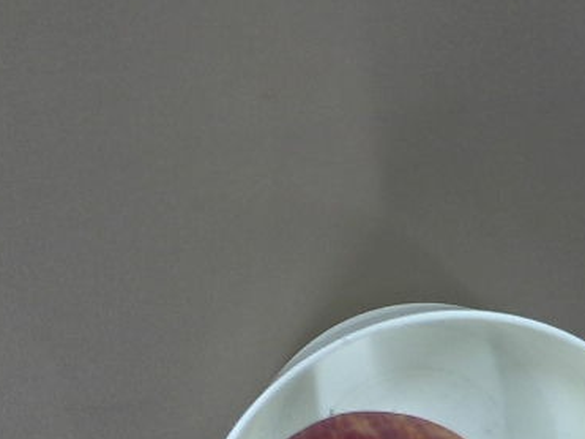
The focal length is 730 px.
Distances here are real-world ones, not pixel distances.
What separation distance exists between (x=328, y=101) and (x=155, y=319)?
0.08 metres

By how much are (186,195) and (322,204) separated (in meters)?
0.04

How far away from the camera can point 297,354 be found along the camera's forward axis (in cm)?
21.8

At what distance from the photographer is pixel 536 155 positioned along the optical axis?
0.21 m

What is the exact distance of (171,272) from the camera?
8.42 inches

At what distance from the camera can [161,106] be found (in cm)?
20.7

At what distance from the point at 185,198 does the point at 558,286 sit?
112mm

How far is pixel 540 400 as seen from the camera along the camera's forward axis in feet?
0.67

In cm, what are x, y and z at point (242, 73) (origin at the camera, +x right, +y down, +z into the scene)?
(-1.4, -4.1, 20.6)

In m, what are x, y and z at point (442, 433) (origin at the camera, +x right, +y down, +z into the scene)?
(0.031, 0.045, 0.154)

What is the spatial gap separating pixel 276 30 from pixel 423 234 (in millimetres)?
72

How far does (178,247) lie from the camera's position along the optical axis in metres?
0.21

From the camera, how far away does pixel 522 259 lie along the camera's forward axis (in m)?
0.21

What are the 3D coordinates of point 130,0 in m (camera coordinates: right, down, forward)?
(-0.045, -0.061, 0.203)

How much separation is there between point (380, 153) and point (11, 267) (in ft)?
0.36

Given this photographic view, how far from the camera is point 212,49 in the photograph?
0.673 ft

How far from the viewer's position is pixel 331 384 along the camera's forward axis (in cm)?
20.6

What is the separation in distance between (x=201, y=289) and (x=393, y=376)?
0.198 ft
